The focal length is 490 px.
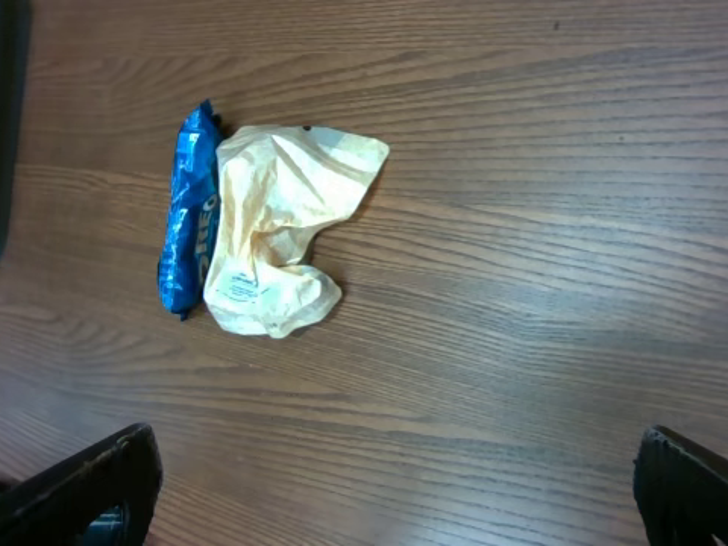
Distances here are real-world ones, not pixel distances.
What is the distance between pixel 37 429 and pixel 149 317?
0.21 metres

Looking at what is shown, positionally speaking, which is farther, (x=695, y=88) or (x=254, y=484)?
(x=254, y=484)

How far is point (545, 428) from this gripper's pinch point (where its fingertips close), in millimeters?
278

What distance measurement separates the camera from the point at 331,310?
412mm

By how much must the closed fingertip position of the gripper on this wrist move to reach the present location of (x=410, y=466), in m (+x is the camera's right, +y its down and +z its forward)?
(0.030, 0.114, 0.281)

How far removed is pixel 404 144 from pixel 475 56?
85 millimetres

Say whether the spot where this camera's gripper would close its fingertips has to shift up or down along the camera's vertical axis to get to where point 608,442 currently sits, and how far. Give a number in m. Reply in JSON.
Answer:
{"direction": "down", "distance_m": 0.078}

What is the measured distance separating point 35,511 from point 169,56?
0.53 meters

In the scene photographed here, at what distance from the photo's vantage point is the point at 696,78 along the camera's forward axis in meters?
0.30

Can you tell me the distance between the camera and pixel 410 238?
386 millimetres

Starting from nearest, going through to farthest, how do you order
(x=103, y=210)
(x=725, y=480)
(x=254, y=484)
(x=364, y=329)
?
(x=725, y=480), (x=364, y=329), (x=254, y=484), (x=103, y=210)

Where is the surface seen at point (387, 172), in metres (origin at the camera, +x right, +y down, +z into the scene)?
(0.020, -0.082, 0.398)

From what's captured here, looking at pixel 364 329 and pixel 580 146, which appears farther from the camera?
pixel 364 329

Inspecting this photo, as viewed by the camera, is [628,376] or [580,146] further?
[580,146]

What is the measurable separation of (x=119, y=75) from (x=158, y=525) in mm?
464

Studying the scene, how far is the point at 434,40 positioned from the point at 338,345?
25.7 cm

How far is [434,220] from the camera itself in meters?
0.38

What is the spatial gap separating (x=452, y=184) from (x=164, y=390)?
13.29 inches

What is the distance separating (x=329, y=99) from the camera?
425mm

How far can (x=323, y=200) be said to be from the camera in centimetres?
39.1

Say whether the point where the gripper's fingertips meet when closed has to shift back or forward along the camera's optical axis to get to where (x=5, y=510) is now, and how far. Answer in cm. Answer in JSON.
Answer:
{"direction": "back", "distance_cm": 2.9}

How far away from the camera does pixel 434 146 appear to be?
0.38 metres

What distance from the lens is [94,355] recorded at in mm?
533

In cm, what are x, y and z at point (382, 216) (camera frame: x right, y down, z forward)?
(1.6, -4.6, 39.7)

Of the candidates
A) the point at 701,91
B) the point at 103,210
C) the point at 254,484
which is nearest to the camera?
the point at 701,91

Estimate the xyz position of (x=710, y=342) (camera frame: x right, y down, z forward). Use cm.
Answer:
(21.8, 4.3, 29.4)

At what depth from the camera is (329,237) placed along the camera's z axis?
41.7 cm
